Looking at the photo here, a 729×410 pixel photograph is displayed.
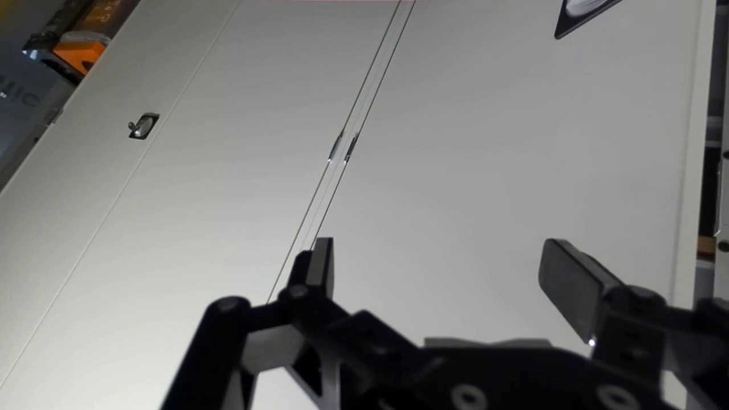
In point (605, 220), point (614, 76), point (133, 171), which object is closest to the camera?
point (605, 220)

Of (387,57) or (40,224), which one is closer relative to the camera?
(387,57)

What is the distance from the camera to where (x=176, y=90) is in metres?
1.224

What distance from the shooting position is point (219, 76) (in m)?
1.168

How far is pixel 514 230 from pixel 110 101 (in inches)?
54.81

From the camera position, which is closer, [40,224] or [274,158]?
[274,158]

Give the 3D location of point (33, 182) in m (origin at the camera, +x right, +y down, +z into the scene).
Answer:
(-1.084, -0.074, 1.302)

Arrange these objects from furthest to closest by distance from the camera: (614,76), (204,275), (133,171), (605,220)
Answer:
(133,171)
(204,275)
(614,76)
(605,220)

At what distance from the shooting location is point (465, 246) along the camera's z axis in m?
0.665

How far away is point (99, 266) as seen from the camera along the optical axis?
98.5cm

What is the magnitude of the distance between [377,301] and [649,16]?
0.720 metres

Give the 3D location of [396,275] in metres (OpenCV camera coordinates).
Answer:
(0.066, 0.124, 0.682)

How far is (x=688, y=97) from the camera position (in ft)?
2.074

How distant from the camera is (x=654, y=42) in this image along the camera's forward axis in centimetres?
69.3

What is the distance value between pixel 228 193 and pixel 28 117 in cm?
203.2

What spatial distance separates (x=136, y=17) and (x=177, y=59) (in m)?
0.492

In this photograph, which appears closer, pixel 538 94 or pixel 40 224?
pixel 538 94

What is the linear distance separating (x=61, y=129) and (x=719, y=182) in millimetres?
1820

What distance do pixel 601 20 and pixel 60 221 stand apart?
1451 mm

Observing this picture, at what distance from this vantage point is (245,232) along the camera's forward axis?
2.811 feet

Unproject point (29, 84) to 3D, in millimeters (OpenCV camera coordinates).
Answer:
(-1816, -662, 2152)

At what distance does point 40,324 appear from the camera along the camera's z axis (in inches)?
38.27

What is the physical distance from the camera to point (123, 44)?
5.015ft
